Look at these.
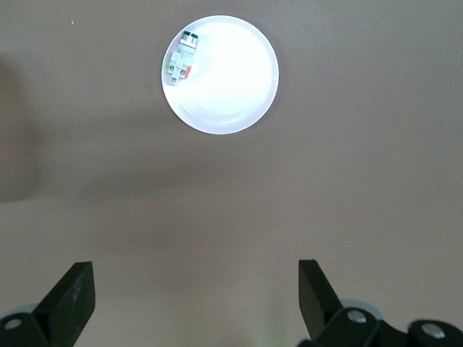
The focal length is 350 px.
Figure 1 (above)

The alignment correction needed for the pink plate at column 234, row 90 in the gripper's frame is 2 inches right and 4 inches up.
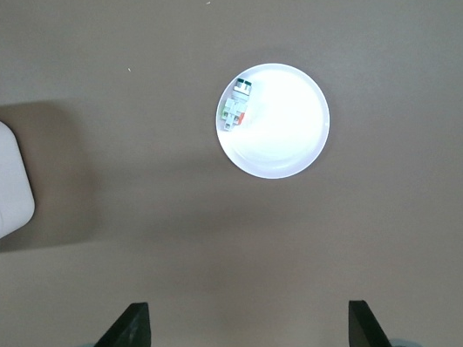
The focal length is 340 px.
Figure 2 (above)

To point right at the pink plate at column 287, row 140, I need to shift 2 inches right and 3 inches up.
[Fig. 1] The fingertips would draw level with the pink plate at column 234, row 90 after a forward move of 16 inches.
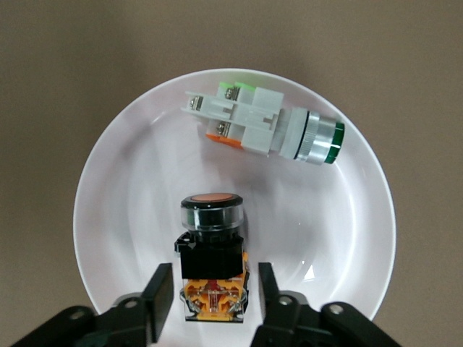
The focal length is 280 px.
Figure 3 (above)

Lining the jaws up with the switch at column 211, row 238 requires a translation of 0 inches left and 1 inch up.
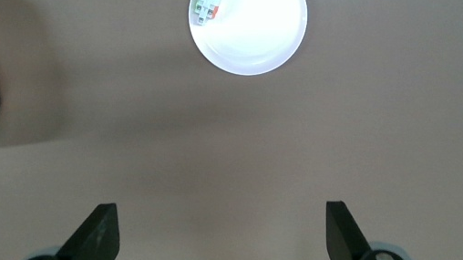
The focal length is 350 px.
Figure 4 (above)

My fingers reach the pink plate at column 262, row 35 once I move 2 inches right, 3 inches up and 16 inches forward.
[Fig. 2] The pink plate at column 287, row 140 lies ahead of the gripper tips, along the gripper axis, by 16 inches.
